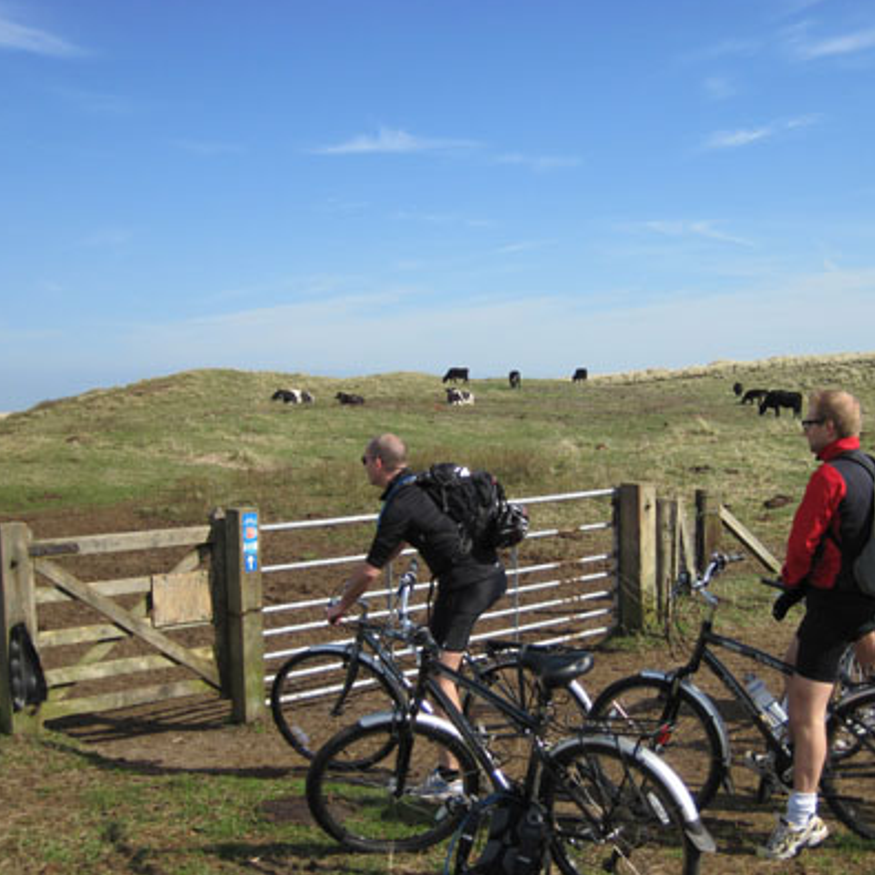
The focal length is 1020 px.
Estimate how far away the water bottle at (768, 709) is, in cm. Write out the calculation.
Opposite edges: (748, 676), (784, 733)
Actual size: about 33.1 cm
Size in pixels = sqrt((784 - 748)^2 + (733 - 676)^2) = 67 px
Depth = focal length * actual size / size in pixels = 1020 * 33.1 / 67 = 503.9 cm
